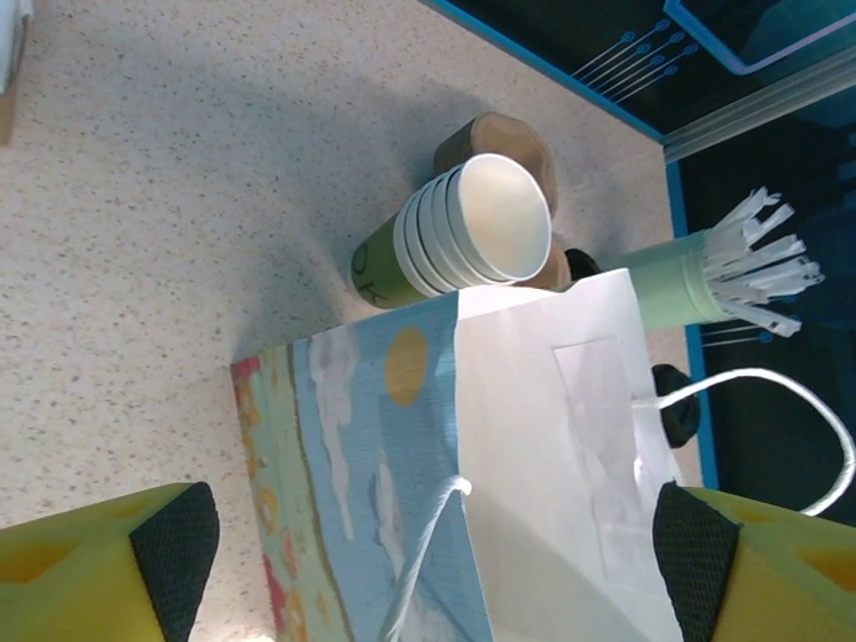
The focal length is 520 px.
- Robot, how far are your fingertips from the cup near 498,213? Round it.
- Looks like 31 cm.
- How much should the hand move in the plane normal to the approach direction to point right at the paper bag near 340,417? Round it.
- You'd move 4 cm to the left and 8 cm down.
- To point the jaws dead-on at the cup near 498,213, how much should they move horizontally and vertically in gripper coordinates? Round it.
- To center the cup near 498,213 on the tool axis, the gripper moves 4 cm to the right and 3 cm down.
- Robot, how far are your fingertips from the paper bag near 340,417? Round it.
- Looks like 16 cm.
